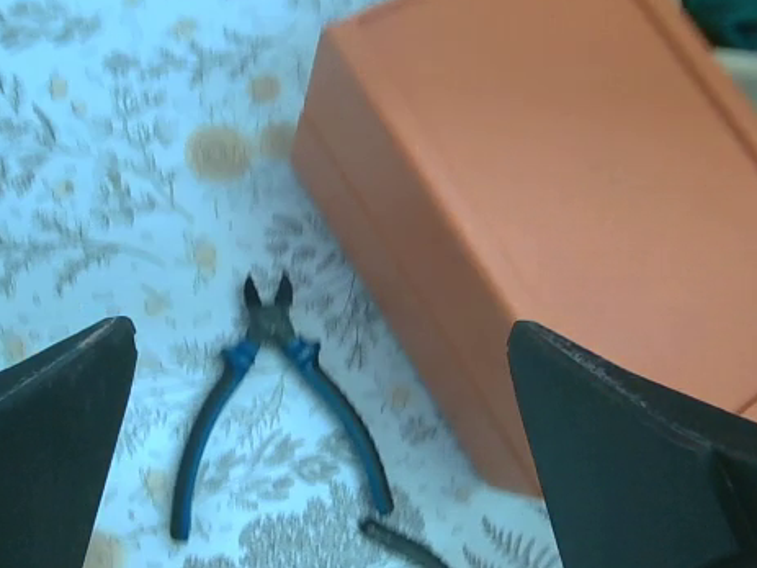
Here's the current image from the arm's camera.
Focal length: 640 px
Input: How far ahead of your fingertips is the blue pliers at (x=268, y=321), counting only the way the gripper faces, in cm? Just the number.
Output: 12
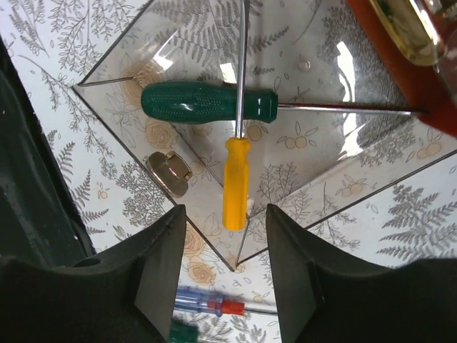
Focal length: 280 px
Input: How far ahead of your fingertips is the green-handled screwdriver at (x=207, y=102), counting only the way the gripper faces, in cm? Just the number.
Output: 8
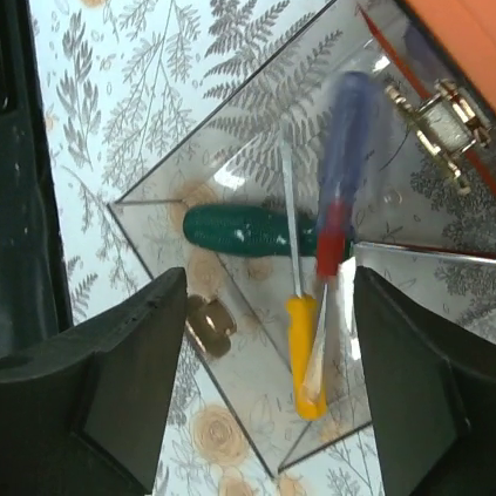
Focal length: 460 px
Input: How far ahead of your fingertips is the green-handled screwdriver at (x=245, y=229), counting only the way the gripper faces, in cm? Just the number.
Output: 8
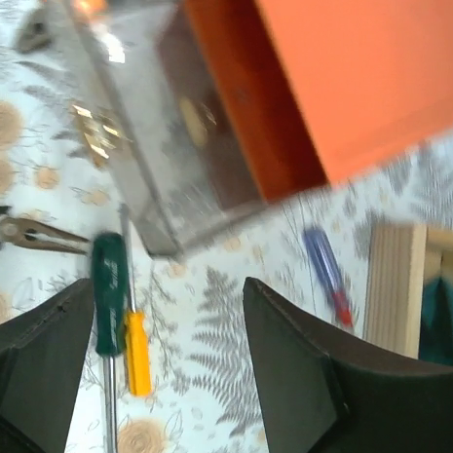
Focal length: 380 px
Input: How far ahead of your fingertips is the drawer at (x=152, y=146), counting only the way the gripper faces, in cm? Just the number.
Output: 20
